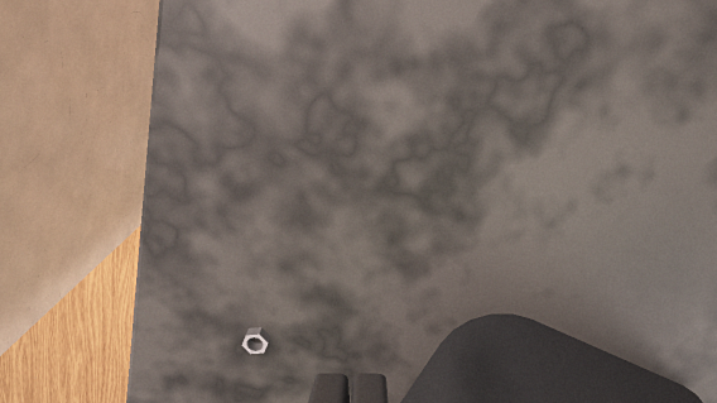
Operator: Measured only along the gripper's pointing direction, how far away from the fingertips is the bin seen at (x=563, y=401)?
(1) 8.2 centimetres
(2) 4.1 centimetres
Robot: 2
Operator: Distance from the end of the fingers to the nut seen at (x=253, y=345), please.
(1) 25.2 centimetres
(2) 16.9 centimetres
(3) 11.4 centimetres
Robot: 3
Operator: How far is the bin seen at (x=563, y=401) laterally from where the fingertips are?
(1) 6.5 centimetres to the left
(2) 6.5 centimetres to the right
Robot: 2
